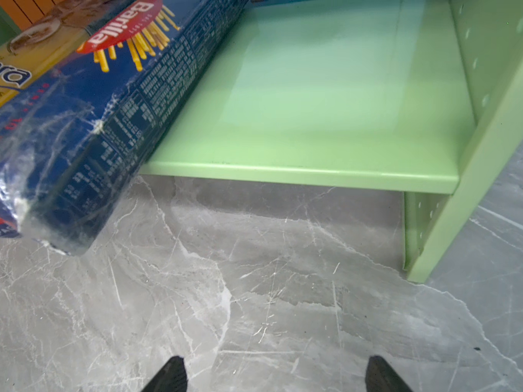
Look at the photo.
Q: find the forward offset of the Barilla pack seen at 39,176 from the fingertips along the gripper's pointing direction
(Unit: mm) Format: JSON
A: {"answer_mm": 41}
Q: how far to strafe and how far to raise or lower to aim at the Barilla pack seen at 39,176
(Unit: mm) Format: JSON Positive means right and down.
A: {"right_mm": -96, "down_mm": -56}
